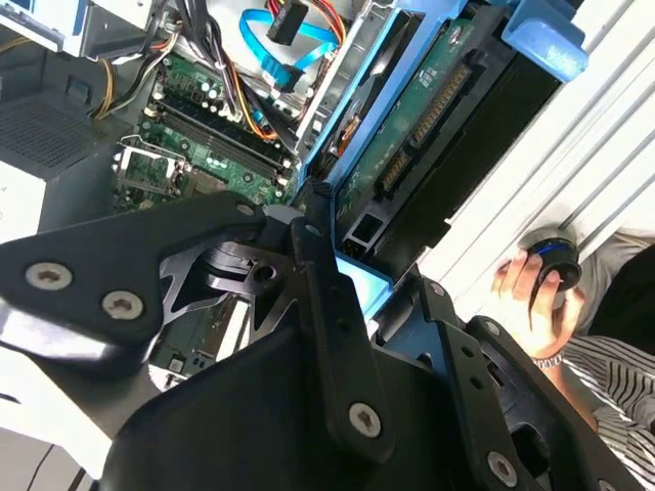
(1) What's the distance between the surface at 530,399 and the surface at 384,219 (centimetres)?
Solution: Estimated: 6.2 cm.
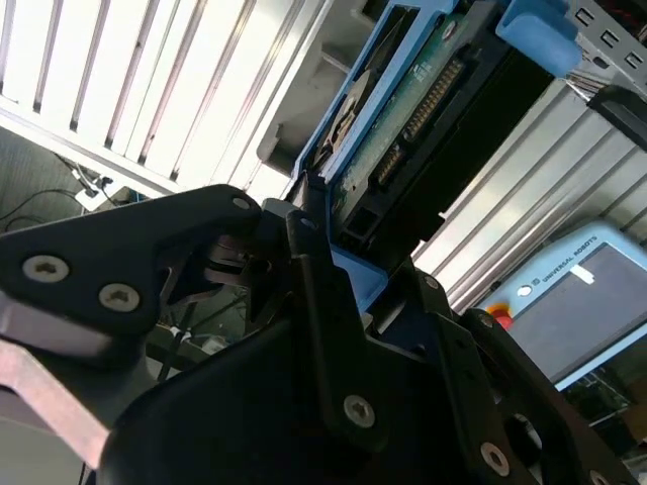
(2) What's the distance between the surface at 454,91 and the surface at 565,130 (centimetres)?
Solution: Estimated: 41.7 cm.
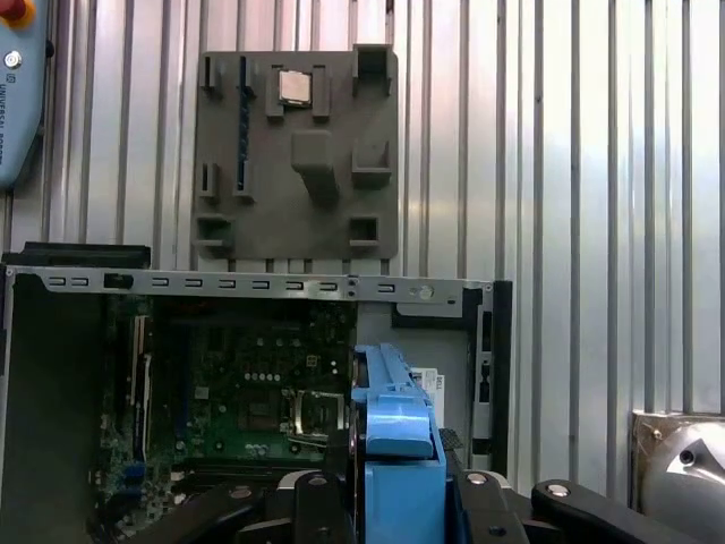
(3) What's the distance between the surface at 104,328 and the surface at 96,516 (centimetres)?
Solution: Estimated: 17.7 cm.
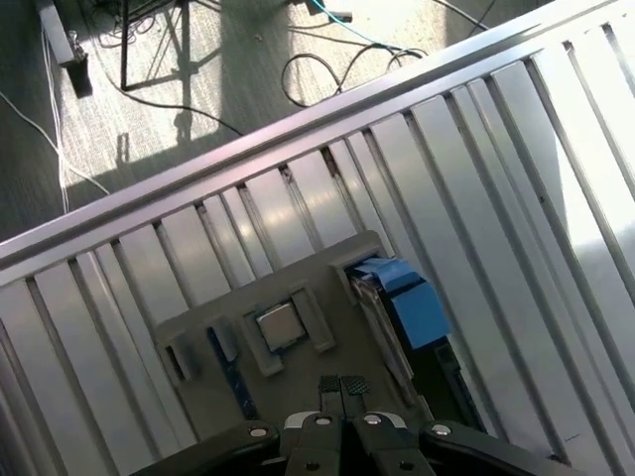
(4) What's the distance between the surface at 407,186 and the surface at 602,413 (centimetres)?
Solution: Estimated: 26.4 cm.
